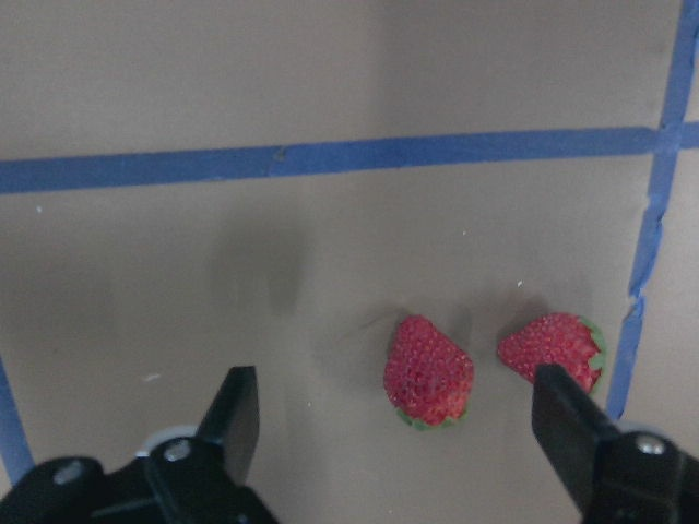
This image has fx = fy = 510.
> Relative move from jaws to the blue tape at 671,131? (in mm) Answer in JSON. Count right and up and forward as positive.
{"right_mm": 100, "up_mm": 78, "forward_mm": 42}
